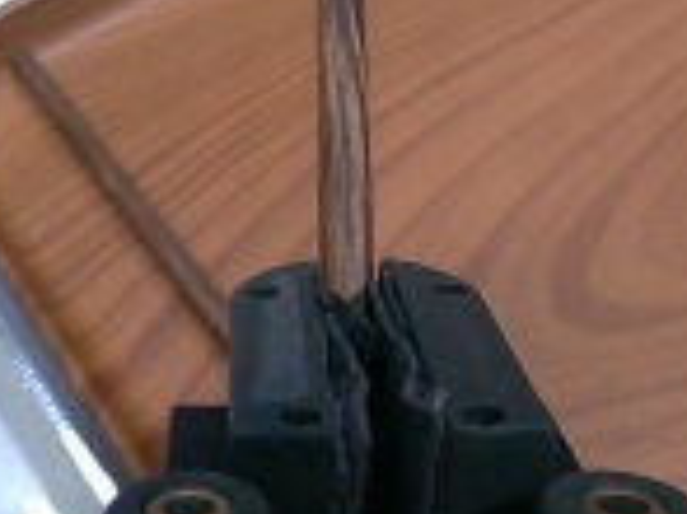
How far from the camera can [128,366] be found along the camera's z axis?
0.176 meters

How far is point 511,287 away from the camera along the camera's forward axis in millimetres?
187

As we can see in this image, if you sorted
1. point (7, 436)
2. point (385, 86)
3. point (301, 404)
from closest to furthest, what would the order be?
point (301, 404) < point (7, 436) < point (385, 86)

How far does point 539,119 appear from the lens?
0.684 ft

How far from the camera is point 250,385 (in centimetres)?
8.4

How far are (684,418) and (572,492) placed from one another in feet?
0.353

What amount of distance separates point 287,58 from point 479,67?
4.0 cm

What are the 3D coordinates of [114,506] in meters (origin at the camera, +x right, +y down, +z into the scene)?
(-0.016, 0.018, 0.071)

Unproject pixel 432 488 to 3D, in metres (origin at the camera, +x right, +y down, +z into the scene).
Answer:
(0.007, 0.018, 0.080)

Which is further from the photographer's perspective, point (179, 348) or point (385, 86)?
point (385, 86)

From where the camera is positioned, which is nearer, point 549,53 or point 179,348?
point 179,348

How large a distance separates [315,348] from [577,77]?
14.1 centimetres

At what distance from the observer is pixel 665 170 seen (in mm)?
202

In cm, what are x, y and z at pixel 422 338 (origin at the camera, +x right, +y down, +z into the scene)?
(0.7, 0.8, 9.3)

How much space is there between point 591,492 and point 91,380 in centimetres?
11.7

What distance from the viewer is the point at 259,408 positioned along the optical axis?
0.264ft

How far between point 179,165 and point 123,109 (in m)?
0.019

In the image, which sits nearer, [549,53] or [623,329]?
[623,329]

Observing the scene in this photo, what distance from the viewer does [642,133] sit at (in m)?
0.207

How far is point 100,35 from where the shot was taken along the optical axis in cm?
21.9

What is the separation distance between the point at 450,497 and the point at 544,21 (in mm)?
162

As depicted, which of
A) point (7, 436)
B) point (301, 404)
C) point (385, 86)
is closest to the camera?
point (301, 404)

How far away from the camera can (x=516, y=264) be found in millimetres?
190
